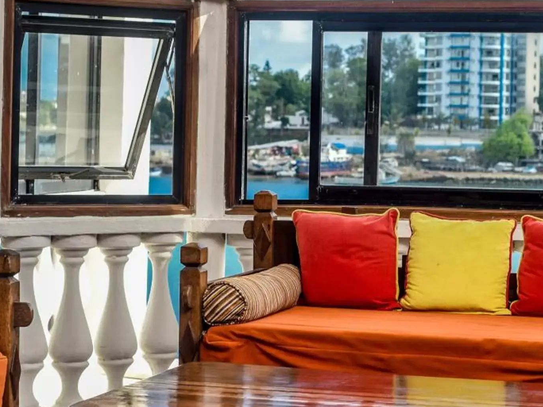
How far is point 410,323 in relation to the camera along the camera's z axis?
4925mm

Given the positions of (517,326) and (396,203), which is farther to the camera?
(396,203)

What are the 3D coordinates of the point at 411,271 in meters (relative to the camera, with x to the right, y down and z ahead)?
(0.58, 0.28, 5.35)

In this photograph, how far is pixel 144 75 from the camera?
5.93 m

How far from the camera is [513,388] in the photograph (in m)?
3.98

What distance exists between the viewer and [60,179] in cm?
575

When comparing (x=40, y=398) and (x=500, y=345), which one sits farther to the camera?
(x=40, y=398)

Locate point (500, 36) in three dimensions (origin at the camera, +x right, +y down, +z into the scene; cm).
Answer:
(104, -76, 581)

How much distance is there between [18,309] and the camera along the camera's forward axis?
14.3ft

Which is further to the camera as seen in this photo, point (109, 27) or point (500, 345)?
point (109, 27)

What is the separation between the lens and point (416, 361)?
4681 millimetres

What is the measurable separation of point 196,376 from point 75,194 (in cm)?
187

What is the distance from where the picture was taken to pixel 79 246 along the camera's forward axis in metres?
5.67

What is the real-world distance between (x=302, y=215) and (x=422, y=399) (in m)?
1.83

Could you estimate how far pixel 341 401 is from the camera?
3.70 metres

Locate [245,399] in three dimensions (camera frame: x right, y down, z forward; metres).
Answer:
(-0.07, 0.55, 3.73)

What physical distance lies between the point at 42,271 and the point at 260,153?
1116mm

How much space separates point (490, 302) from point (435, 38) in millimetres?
1360

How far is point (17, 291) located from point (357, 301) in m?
1.52

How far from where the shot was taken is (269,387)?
3922mm

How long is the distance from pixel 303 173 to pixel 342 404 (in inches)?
98.9
